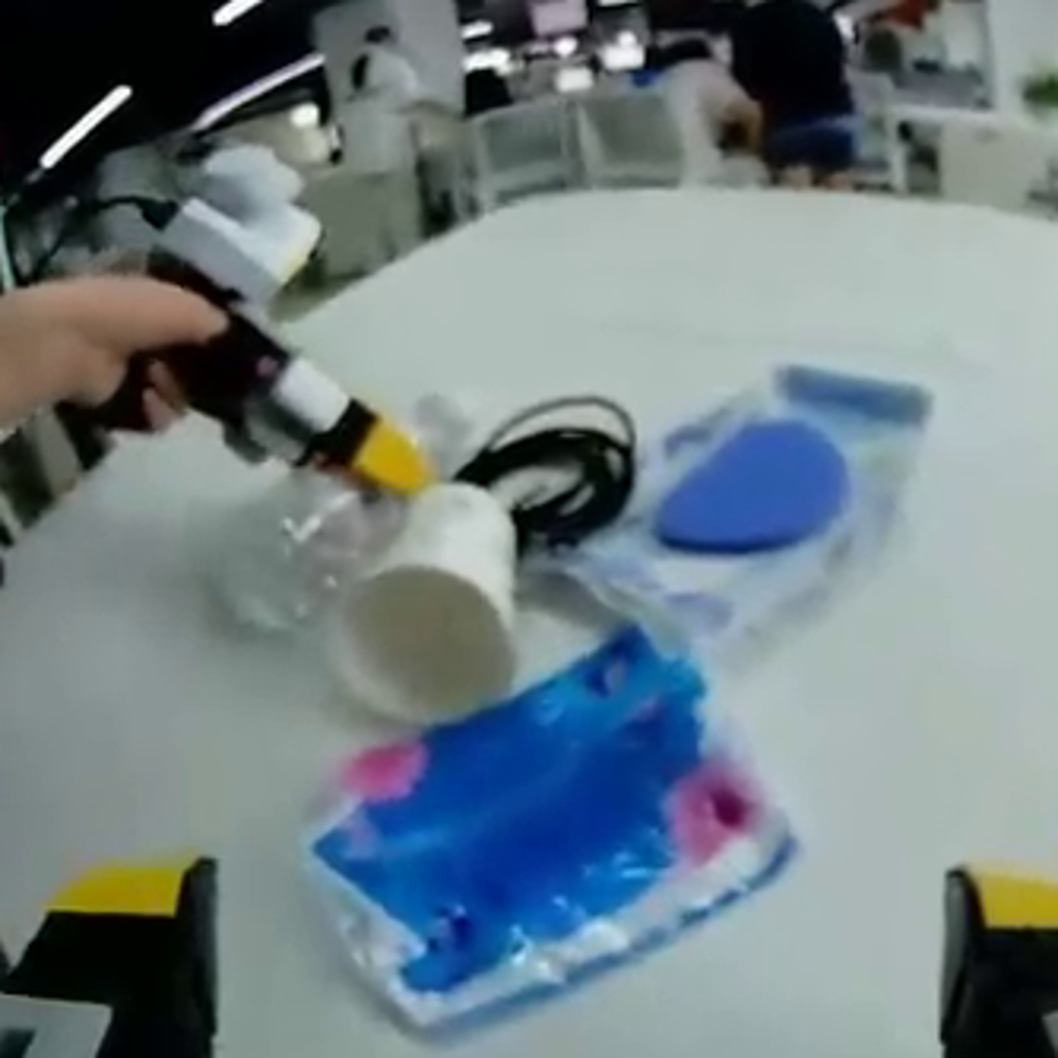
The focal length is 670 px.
Sorting the white paper cup and the blue packet near [505, 856] by pixel row counted from the top, largest first, which ends up first in the list: the blue packet near [505, 856] or the white paper cup?
Options: the blue packet | the white paper cup
the blue packet

For a loop over y counting down from height-1 in top-left-origin pixel coordinates, which is reached first, the blue packet near [505, 856] or the white paper cup?
Options: the blue packet | the white paper cup
the blue packet

